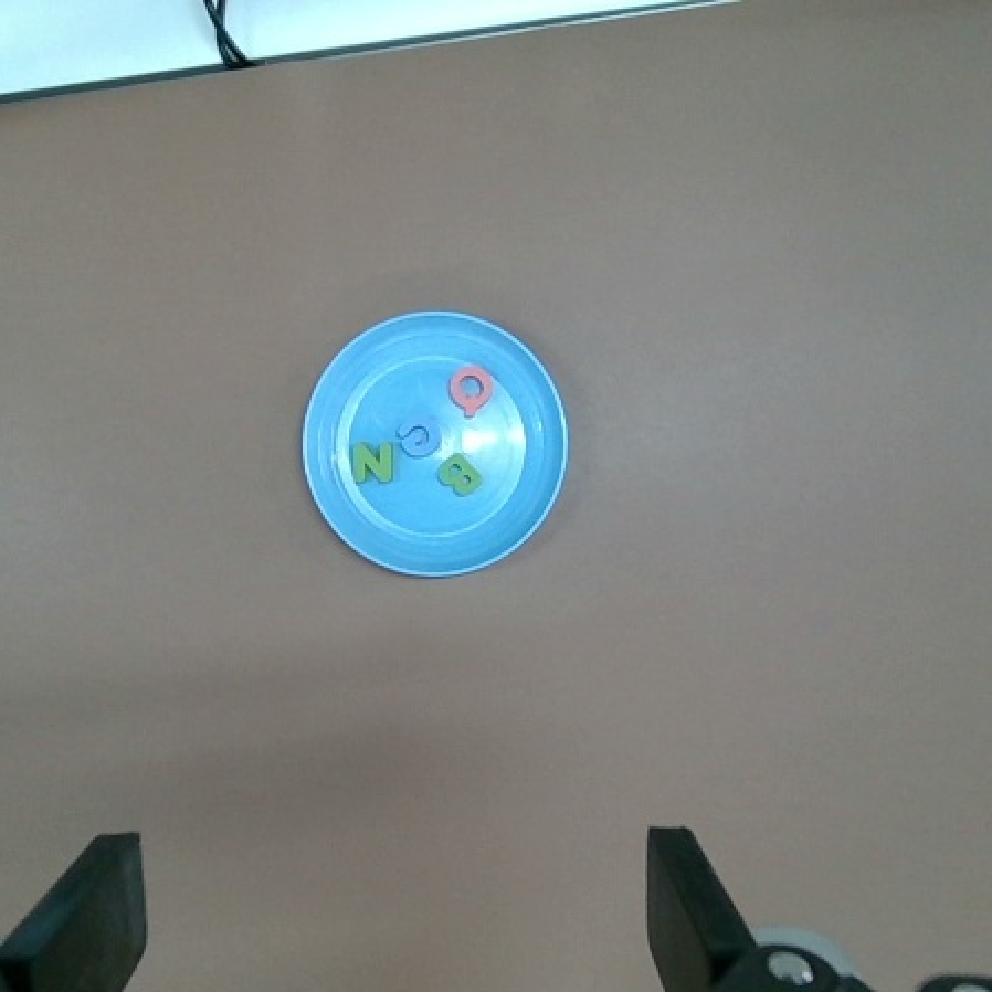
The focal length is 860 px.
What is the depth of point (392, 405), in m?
0.658
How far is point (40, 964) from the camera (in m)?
0.114
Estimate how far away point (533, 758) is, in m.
0.660
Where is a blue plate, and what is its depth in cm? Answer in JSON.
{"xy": [434, 425], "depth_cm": 65.6}
